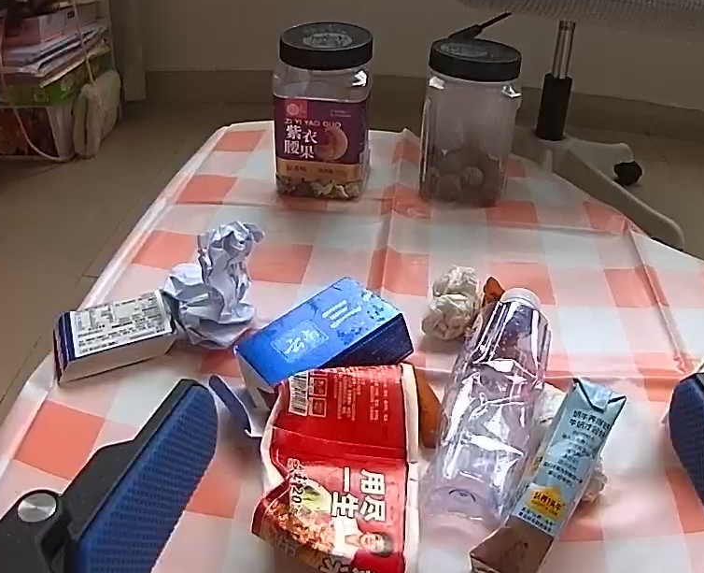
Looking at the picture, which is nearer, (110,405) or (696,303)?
(110,405)

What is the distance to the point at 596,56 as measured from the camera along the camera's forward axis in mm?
1286

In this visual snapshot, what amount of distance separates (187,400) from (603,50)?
1.475 meters

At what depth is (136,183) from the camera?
115.8 cm

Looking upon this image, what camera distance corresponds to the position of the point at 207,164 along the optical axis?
0.664 meters

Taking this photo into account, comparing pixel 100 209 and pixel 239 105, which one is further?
pixel 239 105

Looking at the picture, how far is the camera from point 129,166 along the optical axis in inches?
47.88

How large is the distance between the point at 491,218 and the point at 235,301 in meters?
0.280

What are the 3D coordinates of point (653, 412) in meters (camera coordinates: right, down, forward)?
(0.214, 0.097, 0.370)

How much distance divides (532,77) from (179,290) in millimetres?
1220

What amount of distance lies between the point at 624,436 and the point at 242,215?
0.411m

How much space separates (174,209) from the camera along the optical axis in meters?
0.587

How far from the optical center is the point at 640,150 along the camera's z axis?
4.280 feet

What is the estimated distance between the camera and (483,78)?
0.509m

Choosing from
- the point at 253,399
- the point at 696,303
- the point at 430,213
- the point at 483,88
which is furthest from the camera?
the point at 430,213

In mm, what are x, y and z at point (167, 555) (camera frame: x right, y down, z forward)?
(-113, 158, 301)

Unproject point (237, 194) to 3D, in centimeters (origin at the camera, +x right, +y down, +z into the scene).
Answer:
(-12.4, -9.6, 60.7)

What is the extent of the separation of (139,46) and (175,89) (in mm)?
175

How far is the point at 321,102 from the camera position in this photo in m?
0.528

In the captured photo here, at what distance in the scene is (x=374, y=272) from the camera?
502mm

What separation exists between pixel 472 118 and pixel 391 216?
0.126 m

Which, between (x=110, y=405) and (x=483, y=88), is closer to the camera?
(x=110, y=405)

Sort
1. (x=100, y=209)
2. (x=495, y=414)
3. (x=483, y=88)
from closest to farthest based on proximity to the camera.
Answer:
(x=495, y=414)
(x=483, y=88)
(x=100, y=209)
